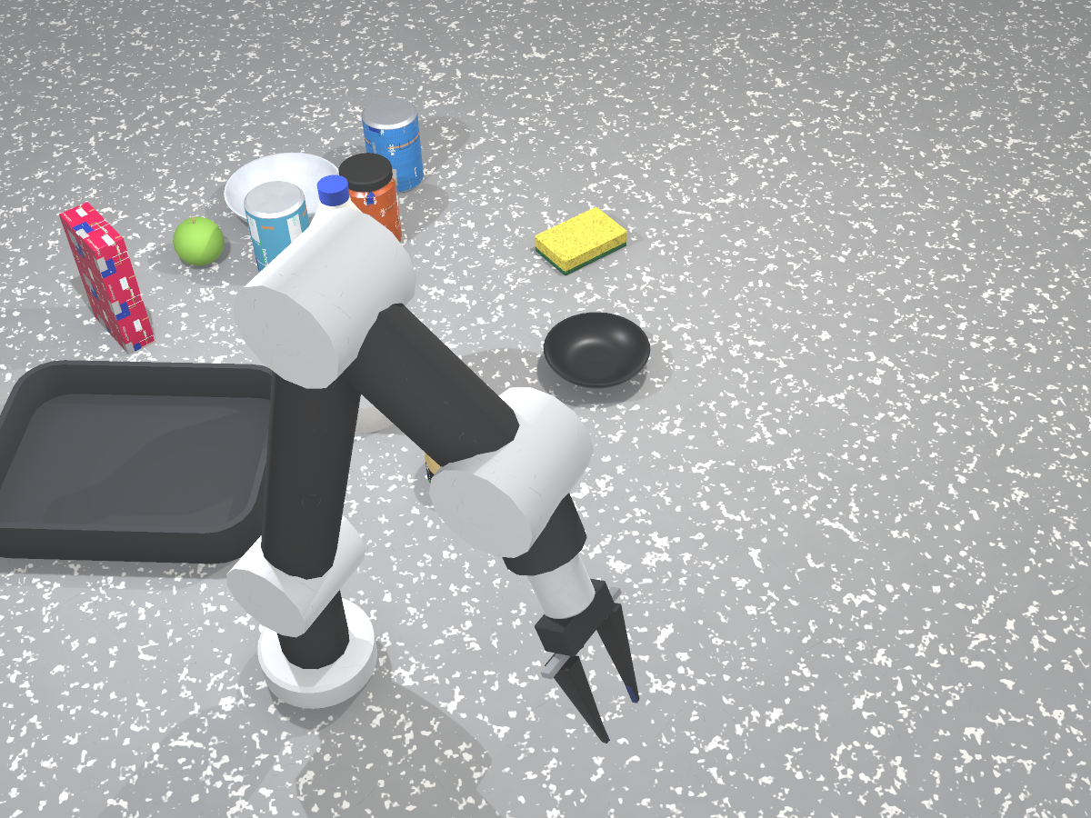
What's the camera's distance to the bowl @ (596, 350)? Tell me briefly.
Roughly 1.56 m.
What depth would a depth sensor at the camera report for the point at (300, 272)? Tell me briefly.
Maybe 0.83 m.
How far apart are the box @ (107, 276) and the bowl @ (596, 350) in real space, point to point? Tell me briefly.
That's roughly 0.57 m.
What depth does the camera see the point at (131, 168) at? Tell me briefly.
Close to 1.83 m.
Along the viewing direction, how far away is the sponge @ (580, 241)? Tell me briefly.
1.67 m.
